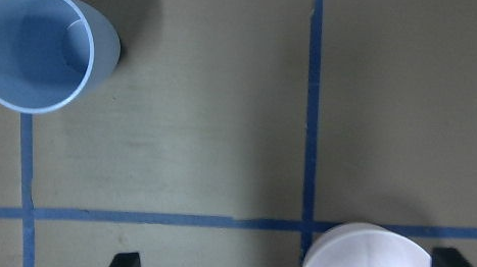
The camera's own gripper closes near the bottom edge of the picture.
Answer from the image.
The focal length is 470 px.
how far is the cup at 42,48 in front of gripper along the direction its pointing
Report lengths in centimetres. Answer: 22.2
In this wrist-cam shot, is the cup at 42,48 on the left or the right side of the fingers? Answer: left
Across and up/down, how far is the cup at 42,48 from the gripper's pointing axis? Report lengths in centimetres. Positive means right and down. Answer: (-17.5, -6.6)
